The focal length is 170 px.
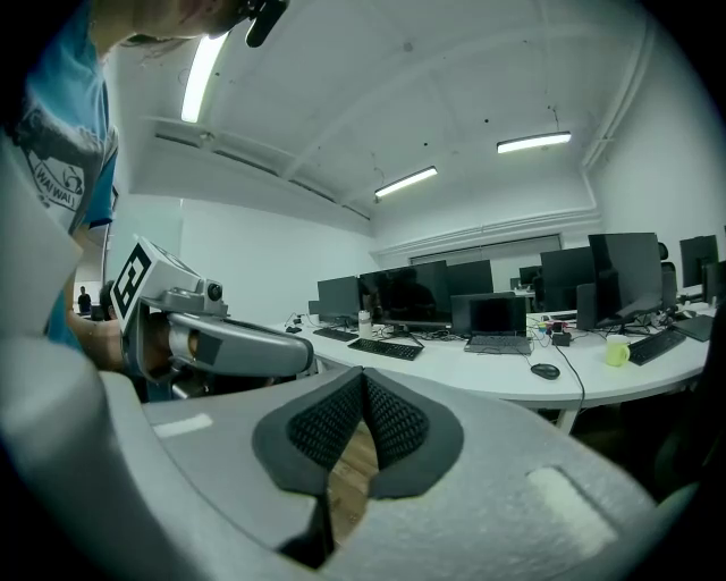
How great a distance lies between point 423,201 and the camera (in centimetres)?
367.5

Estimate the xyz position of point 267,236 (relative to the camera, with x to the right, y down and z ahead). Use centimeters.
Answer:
(-153.5, -79.8, 251.5)

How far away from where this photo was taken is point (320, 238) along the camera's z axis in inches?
132.72

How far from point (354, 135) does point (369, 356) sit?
310.1 cm

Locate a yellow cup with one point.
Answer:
[615,354]

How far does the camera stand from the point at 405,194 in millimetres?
3935

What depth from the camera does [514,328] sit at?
723mm

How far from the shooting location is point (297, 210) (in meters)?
3.05

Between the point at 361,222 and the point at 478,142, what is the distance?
3.25 meters

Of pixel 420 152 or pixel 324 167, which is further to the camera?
pixel 324 167

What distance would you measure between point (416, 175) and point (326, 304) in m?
2.43

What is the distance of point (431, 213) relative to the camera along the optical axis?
3.60 meters

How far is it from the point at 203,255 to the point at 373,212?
415.9 centimetres

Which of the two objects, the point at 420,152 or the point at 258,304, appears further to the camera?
the point at 420,152

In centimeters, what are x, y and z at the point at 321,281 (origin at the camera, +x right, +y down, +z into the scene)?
(-40.0, -3.8, 167.1)

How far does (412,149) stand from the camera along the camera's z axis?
2489mm

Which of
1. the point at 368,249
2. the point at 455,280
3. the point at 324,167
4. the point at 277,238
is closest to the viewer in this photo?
the point at 455,280

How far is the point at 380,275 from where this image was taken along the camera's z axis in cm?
112.1
